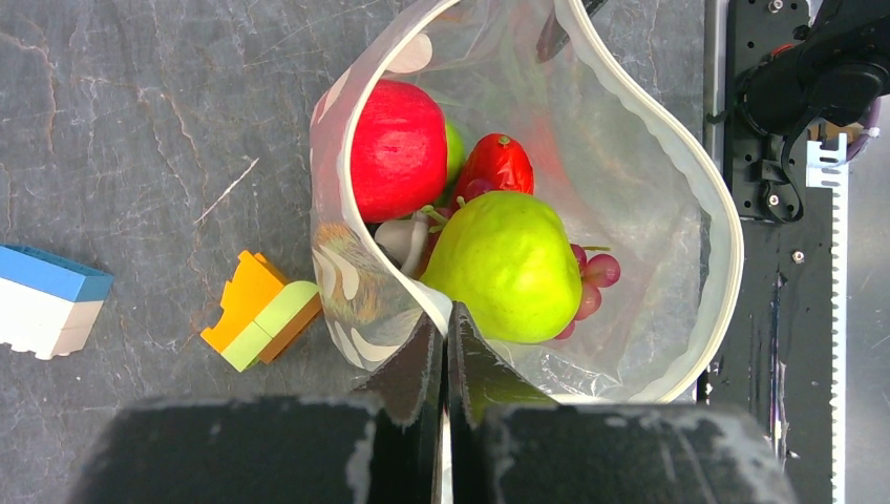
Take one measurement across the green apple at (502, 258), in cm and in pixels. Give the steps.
Actual size: about 7.0 cm
Opposite edges: (453, 215), (571, 319)
Size in the image = sqrt((571 - 453)^2 + (319 - 215)^2) = 157 px
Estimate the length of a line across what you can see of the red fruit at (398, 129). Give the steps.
Actual size: about 6.7 cm
Opposite edges: (398, 82), (398, 216)
Size in the image = 216 - 82 = 134 px
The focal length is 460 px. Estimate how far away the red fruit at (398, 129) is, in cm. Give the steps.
Depth = focal length * actual size / size in the image = 460 * 6.7 / 134 = 23.0 cm
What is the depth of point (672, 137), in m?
0.158
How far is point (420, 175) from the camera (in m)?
0.228
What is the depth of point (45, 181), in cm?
33.4
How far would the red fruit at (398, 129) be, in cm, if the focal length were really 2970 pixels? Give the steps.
Depth = focal length * actual size / size in the image = 2970 * 6.7 / 134 = 148.5 cm
